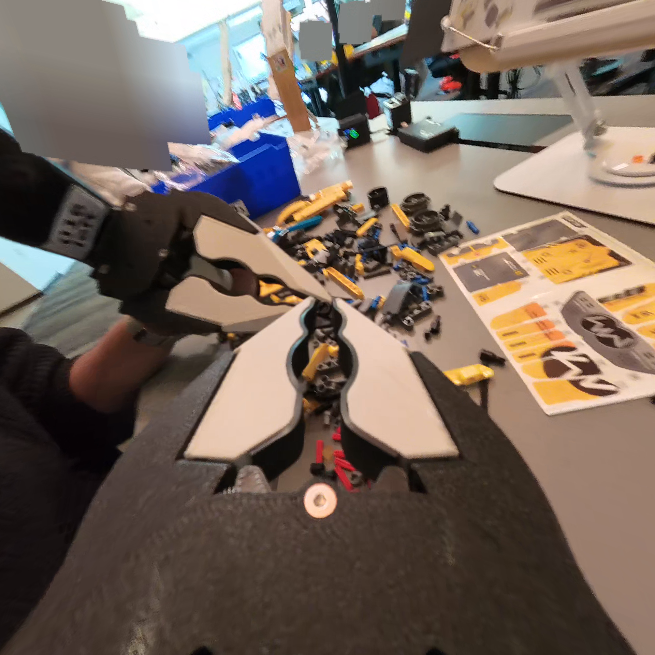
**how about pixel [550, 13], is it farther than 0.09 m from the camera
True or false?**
true

